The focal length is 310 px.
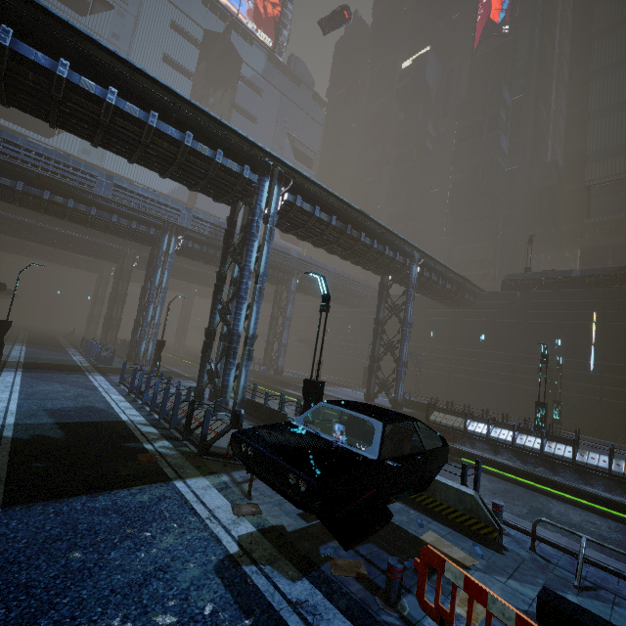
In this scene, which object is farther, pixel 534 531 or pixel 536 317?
pixel 536 317

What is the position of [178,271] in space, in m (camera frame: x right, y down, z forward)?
(-17.82, -5.51, 41.47)

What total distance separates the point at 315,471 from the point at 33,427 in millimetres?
9381

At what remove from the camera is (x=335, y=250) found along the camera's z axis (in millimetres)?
21078

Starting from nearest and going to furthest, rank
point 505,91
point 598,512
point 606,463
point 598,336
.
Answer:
1. point 598,512
2. point 606,463
3. point 598,336
4. point 505,91

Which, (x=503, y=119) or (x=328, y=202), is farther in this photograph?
(x=503, y=119)

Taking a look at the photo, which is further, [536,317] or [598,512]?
[536,317]

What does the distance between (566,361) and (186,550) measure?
31.8 metres

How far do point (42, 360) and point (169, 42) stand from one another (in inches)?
2163

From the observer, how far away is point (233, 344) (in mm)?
13992

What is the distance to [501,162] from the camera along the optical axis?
46406mm

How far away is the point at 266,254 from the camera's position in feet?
49.7

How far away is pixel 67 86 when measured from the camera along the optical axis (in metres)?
10.2

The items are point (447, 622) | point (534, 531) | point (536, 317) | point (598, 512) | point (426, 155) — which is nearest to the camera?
point (447, 622)

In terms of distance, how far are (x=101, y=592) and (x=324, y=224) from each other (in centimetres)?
1686

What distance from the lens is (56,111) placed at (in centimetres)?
1066

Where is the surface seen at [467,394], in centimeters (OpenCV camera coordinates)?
(1567, 831, 3184)

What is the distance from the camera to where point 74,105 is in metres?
10.6

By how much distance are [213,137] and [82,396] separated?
480 inches

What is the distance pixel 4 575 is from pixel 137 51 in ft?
212

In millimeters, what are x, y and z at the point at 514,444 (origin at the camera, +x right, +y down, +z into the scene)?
(10345, 6738, 16031)

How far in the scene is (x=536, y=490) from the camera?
43.7ft

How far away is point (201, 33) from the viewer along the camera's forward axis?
2100 inches
